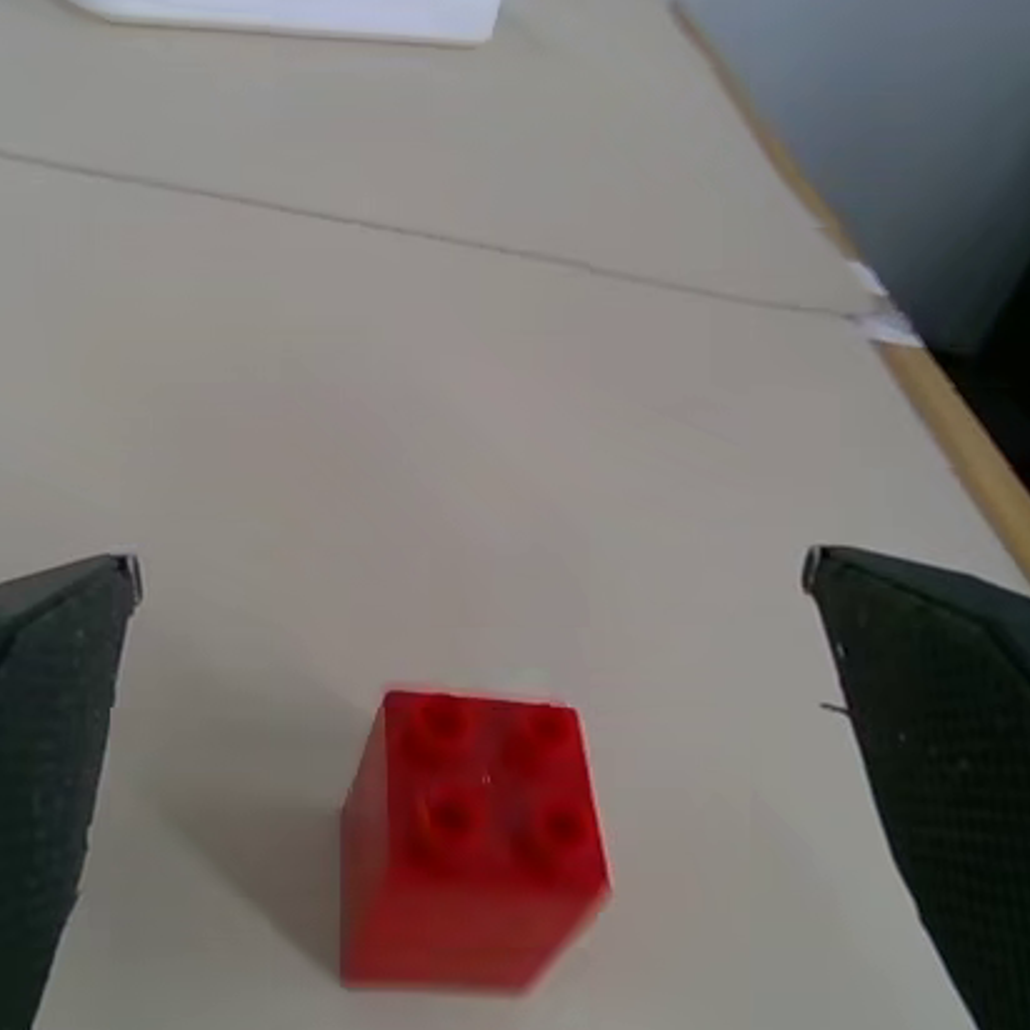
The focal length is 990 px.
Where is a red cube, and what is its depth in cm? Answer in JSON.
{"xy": [471, 833], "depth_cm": 12.5}
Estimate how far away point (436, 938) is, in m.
0.133
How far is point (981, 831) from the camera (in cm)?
7.4
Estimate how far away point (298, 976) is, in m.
0.140
